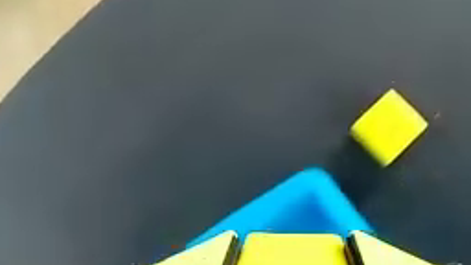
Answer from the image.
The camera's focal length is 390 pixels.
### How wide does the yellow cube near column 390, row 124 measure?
3.6 cm

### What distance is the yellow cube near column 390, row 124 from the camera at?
21.1 cm

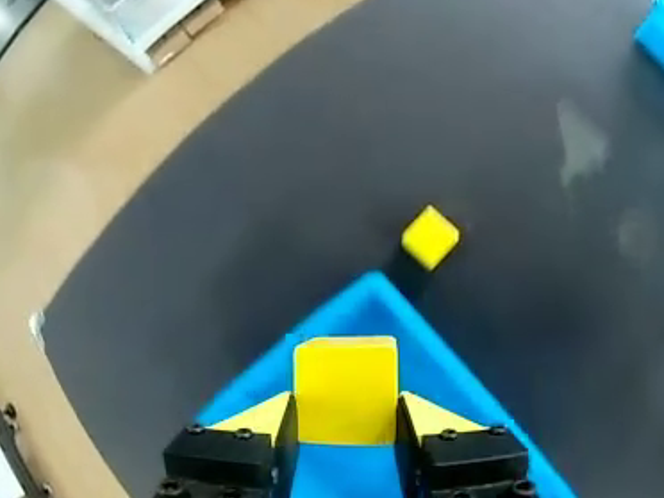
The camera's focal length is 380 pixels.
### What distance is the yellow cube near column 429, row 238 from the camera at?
26.4 cm

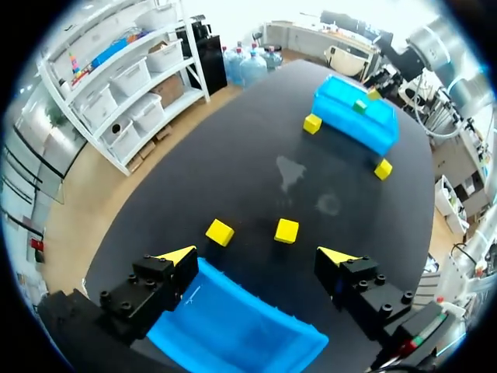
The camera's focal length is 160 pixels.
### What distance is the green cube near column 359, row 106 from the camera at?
31.3 cm

